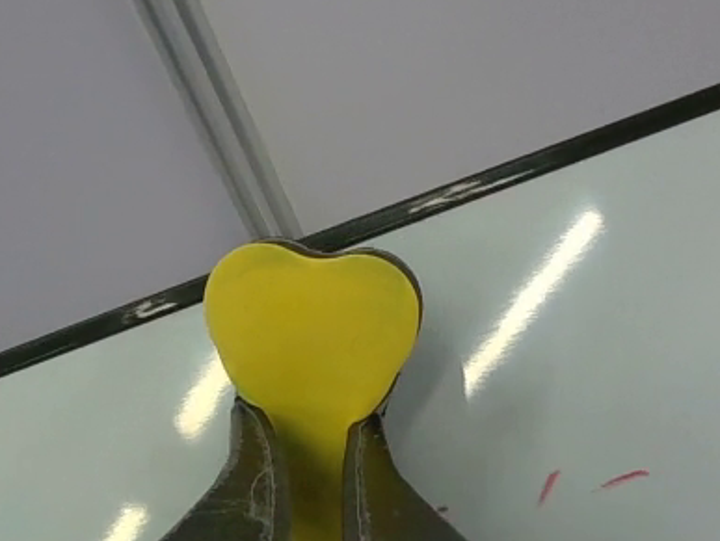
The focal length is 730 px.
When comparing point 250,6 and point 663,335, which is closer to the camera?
point 663,335

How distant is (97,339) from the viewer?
0.549ft

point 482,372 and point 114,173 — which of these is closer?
point 482,372

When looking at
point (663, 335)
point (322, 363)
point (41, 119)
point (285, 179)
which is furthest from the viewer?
point (285, 179)

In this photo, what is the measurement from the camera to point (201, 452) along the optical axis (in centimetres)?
16.2

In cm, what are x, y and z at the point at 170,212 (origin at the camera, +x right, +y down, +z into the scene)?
(-14.0, -4.2, 53.7)

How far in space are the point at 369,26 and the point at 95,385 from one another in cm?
31.9

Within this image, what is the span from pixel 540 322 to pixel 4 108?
1.273 ft

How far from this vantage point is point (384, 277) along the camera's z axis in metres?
0.127

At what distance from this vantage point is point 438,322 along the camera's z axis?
166 mm

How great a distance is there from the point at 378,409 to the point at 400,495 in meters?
0.036

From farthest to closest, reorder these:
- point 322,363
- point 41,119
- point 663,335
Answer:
point 41,119 → point 663,335 → point 322,363

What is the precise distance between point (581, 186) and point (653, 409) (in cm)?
5.3

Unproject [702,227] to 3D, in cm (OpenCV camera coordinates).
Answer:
(7.7, -0.9, 16.6)

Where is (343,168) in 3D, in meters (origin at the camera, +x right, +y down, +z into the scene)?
(-0.012, -0.072, 0.524)

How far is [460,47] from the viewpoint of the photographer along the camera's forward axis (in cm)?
40.3

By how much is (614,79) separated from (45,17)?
0.333 meters

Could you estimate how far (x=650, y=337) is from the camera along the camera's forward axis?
0.163m

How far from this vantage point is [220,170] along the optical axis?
56.3cm

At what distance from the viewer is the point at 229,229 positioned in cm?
58.3

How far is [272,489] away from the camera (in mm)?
99

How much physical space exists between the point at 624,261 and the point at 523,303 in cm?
2.4
